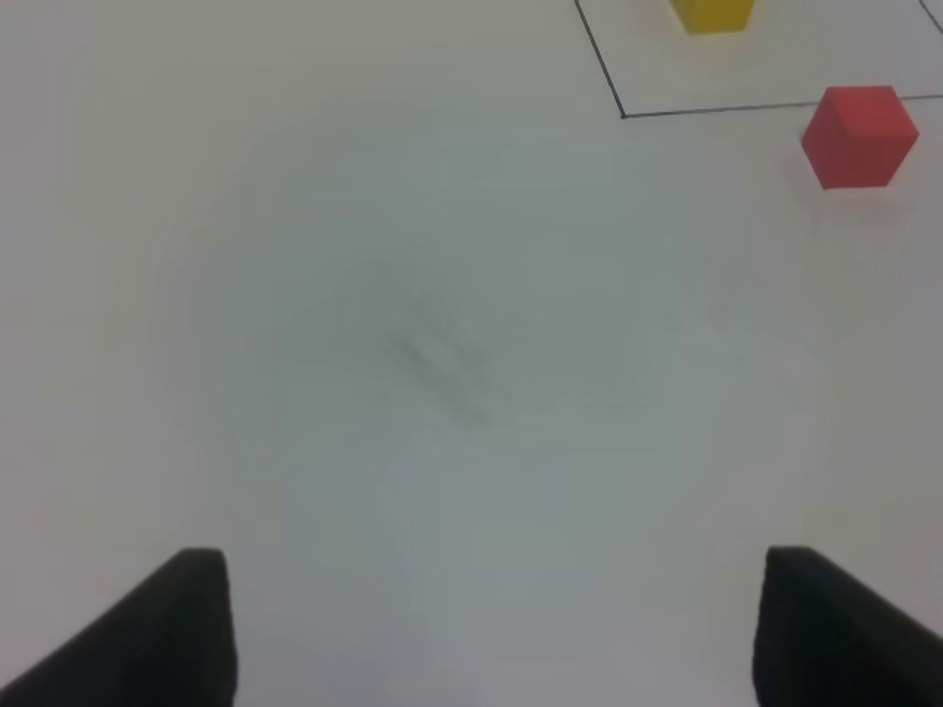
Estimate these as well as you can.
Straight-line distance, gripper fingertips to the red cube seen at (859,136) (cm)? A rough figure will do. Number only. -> 38
